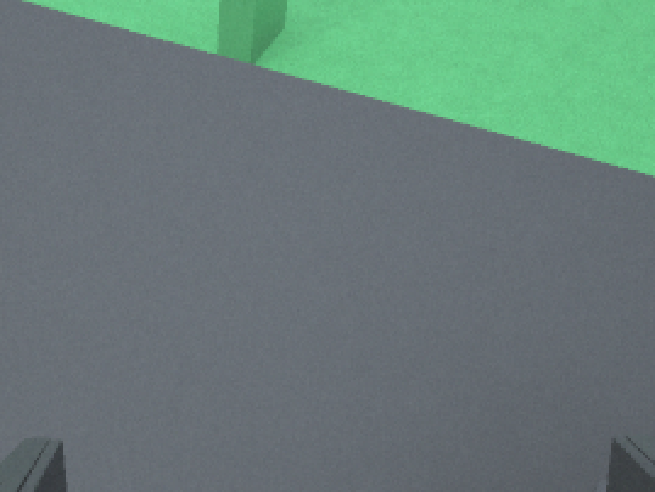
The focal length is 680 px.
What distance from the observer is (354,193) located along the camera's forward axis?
0.994 ft

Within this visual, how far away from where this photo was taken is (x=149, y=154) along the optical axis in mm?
300

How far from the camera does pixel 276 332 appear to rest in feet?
0.79

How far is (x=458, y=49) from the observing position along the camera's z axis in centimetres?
178.5

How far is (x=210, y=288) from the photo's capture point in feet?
0.82

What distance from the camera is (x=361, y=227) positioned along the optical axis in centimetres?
28.8
